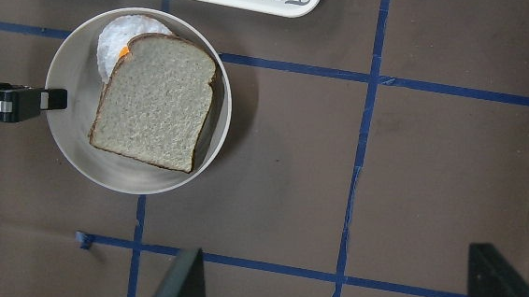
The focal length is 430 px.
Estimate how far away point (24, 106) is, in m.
0.384
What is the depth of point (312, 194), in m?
0.504
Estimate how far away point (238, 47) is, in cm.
49.2
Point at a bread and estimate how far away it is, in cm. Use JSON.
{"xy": [156, 96], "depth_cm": 45.9}
